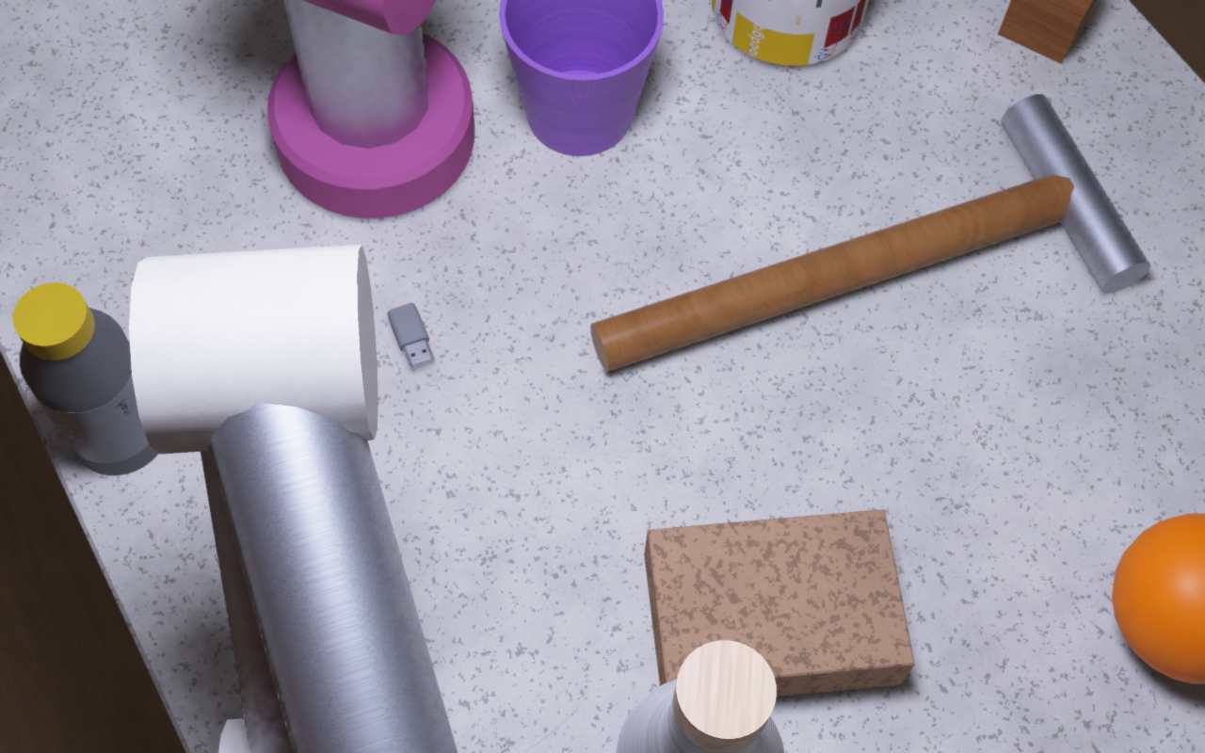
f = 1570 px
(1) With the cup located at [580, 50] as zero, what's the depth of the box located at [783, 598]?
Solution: -152 mm
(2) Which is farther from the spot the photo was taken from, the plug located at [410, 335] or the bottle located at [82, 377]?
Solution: the plug
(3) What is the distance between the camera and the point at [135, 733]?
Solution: 1494 mm
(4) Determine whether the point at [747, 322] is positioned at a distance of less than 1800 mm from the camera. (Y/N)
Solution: Y
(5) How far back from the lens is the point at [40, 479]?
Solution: 1608 mm
